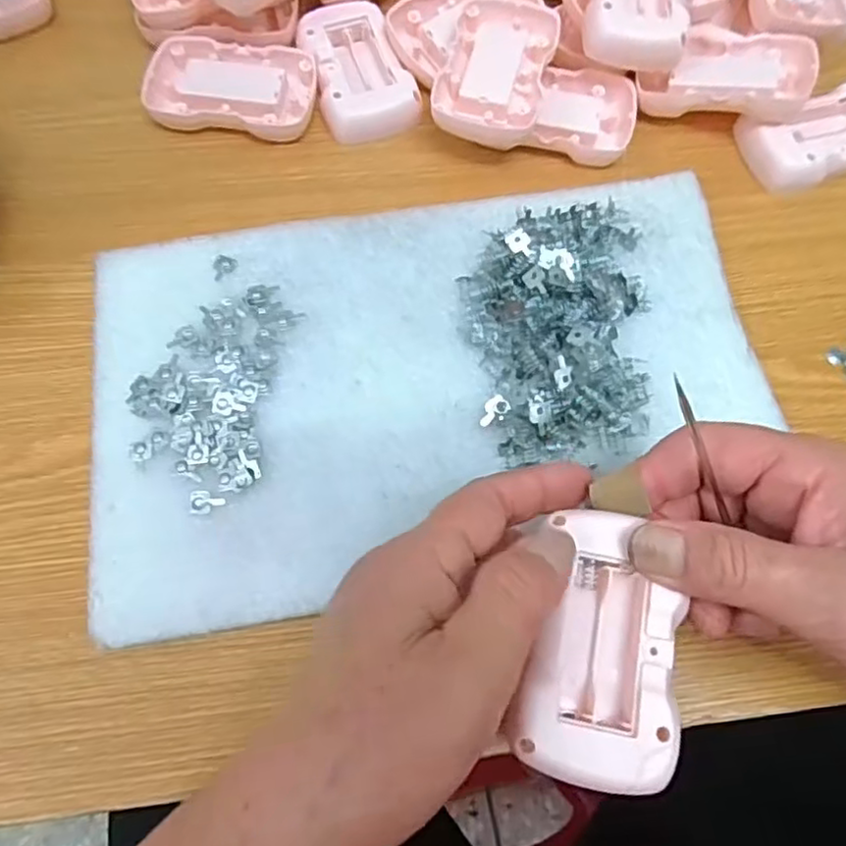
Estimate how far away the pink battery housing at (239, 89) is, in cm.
36.1
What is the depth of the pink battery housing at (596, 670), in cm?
22.0
